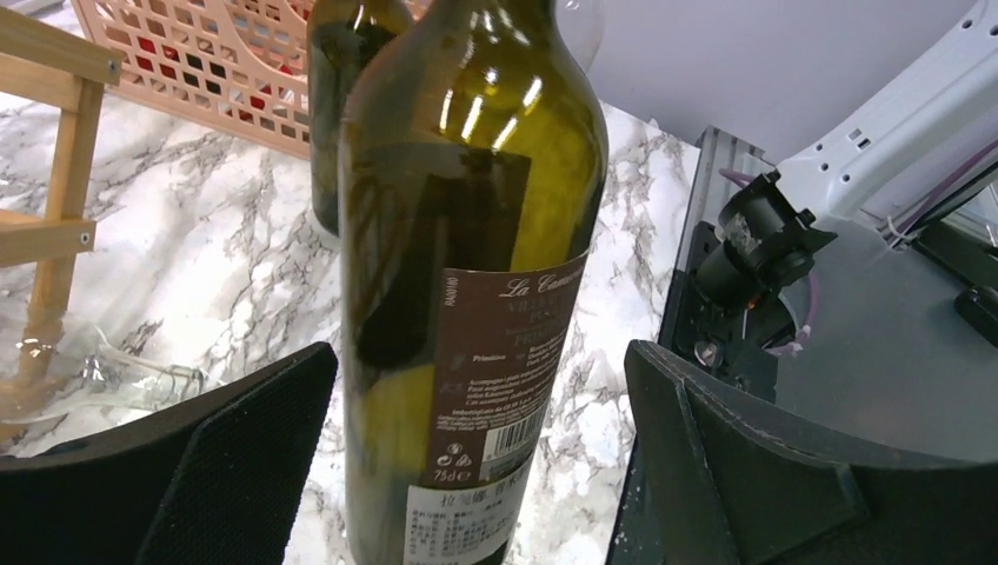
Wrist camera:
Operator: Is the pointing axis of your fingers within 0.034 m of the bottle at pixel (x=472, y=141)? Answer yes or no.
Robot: no
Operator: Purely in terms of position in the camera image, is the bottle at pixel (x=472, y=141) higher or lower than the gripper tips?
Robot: higher
